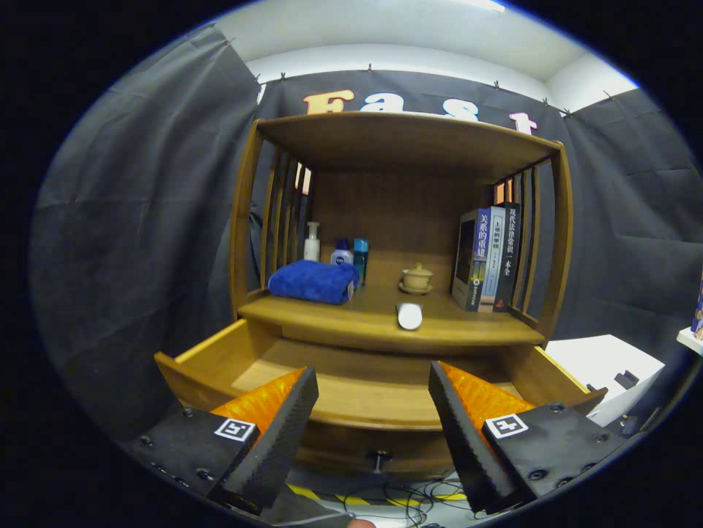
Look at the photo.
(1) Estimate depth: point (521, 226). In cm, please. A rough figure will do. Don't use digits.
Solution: Forty-two centimetres.
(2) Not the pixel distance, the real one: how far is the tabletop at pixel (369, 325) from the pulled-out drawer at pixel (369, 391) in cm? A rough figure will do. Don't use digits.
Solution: Fourteen centimetres.
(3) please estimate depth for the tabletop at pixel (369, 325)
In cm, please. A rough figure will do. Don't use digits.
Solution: Thirty-eight centimetres.
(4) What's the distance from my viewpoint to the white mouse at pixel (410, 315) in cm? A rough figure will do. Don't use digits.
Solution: Thirty-eight centimetres.
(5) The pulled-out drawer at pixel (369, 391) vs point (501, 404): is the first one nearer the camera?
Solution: No.
